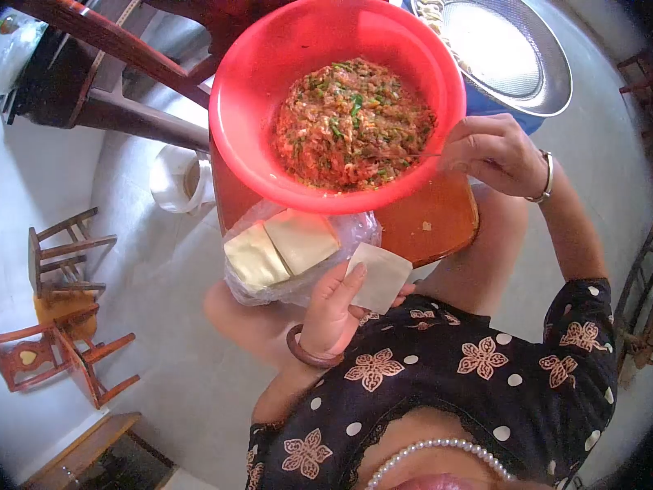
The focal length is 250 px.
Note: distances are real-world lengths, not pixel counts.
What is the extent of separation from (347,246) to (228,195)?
223 millimetres

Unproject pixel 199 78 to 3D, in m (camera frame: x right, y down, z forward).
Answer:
(-0.219, -0.292, 0.327)

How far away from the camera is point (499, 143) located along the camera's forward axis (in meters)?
0.16

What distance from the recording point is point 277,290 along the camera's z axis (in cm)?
32.2

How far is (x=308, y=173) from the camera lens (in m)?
0.34

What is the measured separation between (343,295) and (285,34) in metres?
0.38

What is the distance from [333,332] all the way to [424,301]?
0.26 meters

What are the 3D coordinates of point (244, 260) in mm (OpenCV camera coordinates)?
(-107, 21, 315)

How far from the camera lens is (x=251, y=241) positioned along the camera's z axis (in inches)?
12.14

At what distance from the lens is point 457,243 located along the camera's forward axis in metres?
0.36

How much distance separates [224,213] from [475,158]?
15.06 inches

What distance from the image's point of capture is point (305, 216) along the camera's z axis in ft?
0.99

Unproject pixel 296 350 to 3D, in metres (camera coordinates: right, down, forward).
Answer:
(-0.034, 0.124, 0.275)

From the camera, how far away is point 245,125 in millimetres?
322

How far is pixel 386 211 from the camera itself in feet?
1.22

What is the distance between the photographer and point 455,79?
229 mm
